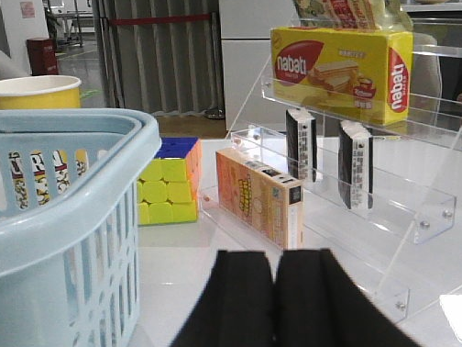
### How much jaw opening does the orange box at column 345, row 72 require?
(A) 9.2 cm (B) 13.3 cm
(A) 9.2 cm

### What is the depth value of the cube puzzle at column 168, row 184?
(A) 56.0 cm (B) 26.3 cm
(A) 56.0 cm

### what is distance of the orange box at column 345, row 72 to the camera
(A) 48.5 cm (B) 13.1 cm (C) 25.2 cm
(A) 48.5 cm

